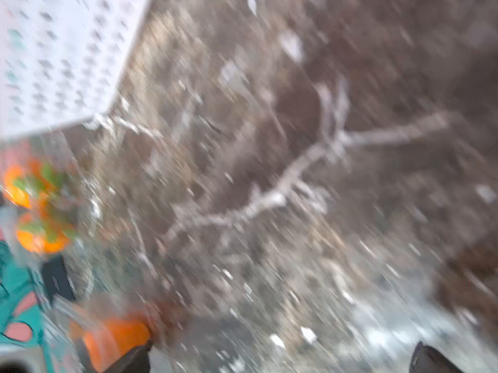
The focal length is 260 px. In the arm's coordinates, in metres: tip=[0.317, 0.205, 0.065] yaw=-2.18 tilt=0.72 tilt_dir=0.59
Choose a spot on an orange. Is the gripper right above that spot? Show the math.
Orange: pixel (41, 235)
Going straight down, the gripper lands at: (347, 295)
Gap right in the picture ≈ -0.392 m
Gap up in the picture ≈ -0.038 m, after correcting for the viewing angle (in raw pixels, the point is above the landing spot)
Picture right, in the arm's axes = (cos(yaw), sin(yaw)) = (cos(-2.18), sin(-2.18)) = (-0.572, -0.820)
Picture up, in the arm's axes = (-sin(yaw), cos(yaw)) = (0.820, -0.572)
Move = gap right * picture right + gap up * picture up = -0.392 * (-0.572, -0.820) + (-0.038) * (0.820, -0.572) = (0.193, 0.343) m
New position = tip + move = (0.317, 0.205) + (0.193, 0.343) = (0.510, 0.548) m
Length of the move = sqrt(0.193^2 + 0.343^2) = 0.394 m
Lined up (within 0.02 m)? 0.394 >= 0.02, so no
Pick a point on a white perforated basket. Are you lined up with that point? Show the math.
White perforated basket: pixel (26, 36)
Going straight down, the gripper lands at: (347, 295)
Gap right in the picture ≈ -0.161 m
Gap up in the picture ≈ 0.124 m
Picture right, in the arm's axes = (cos(yaw), sin(yaw)) = (cos(-2.18), sin(-2.18)) = (-0.572, -0.820)
Picture up, in the arm's axes = (-sin(yaw), cos(yaw)) = (0.820, -0.572)
Move = gap right * picture right + gap up * picture up = -0.161 * (-0.572, -0.820) + 0.124 * (0.820, -0.572) = (0.194, 0.061) m
New position = tip + move = (0.317, 0.205) + (0.194, 0.061) = (0.511, 0.266) m
Length of the move = sqrt(0.194^2 + 0.061^2) = 0.203 m
Lined up (within 0.02 m)? 0.203 >= 0.02, so no
